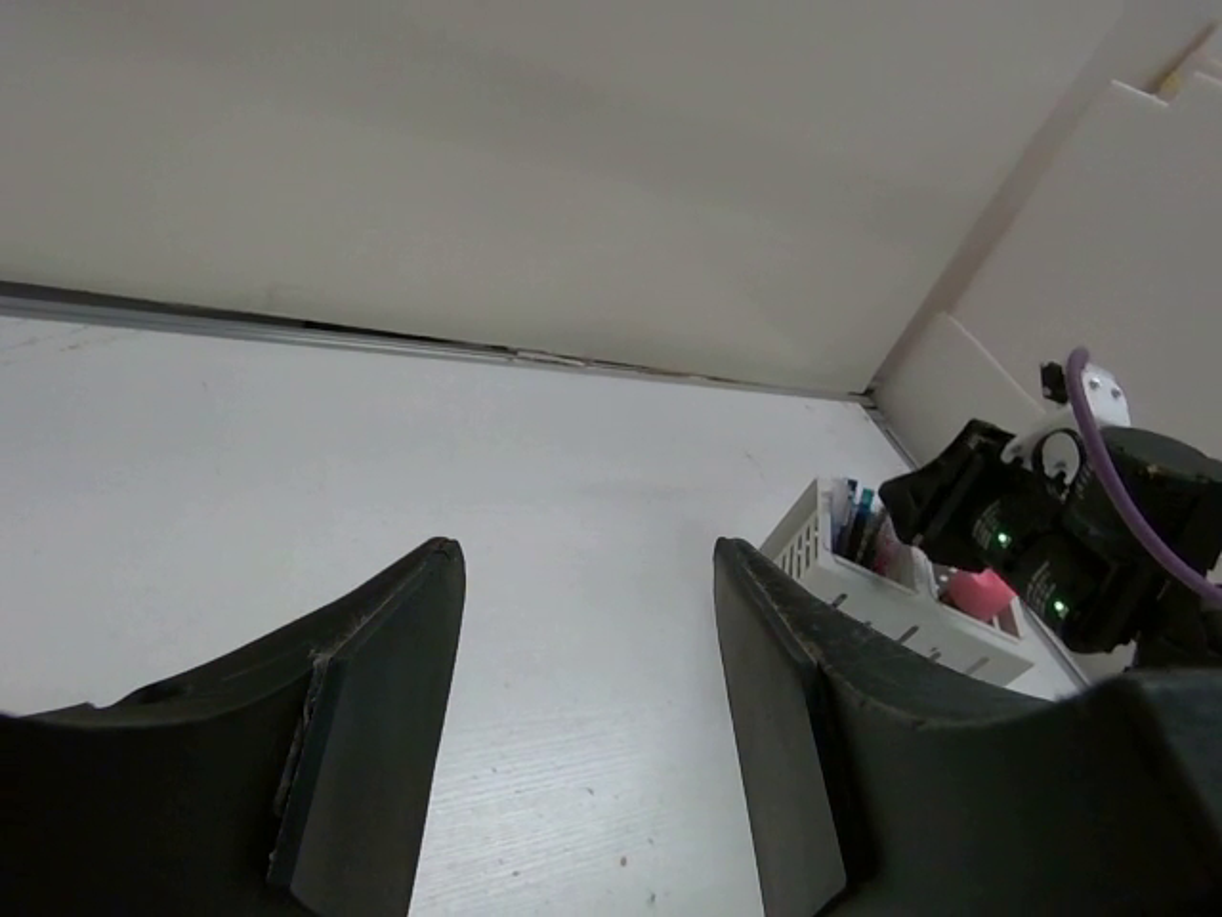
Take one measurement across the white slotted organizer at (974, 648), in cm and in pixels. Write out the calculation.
True span ≈ 21.4 cm
Edge pixels: (788, 514), (1017, 676)
Span in the image = sqrt((1017 - 788)^2 + (676 - 514)^2) = 281 px
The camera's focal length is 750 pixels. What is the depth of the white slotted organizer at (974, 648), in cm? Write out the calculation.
Depth = focal length * true span / span in the image = 750 * 21.4 / 281 = 57.1 cm
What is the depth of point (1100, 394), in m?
0.444
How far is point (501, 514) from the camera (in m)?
0.630
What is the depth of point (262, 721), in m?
0.065
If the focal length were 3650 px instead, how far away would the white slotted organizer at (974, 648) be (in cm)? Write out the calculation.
Depth = focal length * true span / span in the image = 3650 * 21.4 / 281 = 278.0 cm
